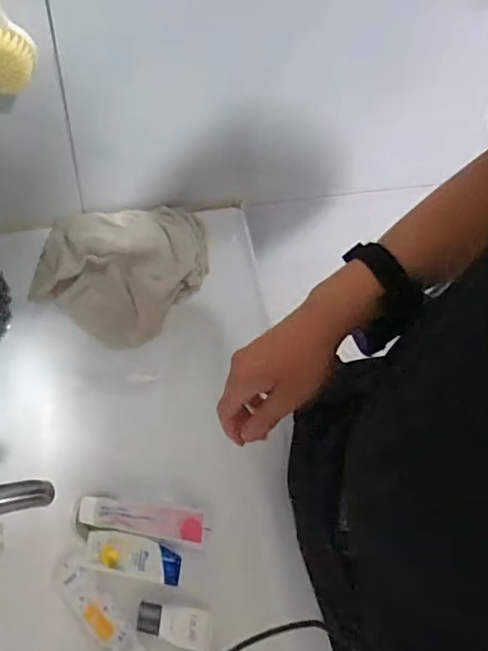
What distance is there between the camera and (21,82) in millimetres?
434

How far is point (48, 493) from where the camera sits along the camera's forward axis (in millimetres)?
443

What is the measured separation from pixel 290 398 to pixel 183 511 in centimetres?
31.5

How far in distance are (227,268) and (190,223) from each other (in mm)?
88

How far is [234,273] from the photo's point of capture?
778 mm

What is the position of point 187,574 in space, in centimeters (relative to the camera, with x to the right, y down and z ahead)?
(-8.8, 31.8, 71.4)

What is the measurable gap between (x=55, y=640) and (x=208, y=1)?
74.2cm

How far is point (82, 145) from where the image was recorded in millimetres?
598

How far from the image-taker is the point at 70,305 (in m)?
0.676

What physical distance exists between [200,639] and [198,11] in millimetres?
719

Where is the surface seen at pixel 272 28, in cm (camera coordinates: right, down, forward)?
(2.4, -30.9, 51.2)

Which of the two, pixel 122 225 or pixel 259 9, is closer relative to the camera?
pixel 259 9

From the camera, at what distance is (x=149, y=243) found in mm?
698

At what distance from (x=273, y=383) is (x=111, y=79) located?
0.366 metres

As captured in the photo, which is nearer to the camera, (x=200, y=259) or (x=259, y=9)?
(x=259, y=9)

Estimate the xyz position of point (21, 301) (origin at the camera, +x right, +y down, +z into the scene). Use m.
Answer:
(-0.337, -0.039, 0.708)

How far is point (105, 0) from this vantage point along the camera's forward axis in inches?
16.41

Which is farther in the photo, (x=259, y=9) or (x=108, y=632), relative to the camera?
(x=108, y=632)

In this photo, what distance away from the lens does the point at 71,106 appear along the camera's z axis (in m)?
0.539

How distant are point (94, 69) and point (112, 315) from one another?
32.9 cm

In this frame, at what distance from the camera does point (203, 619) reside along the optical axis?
0.695 meters
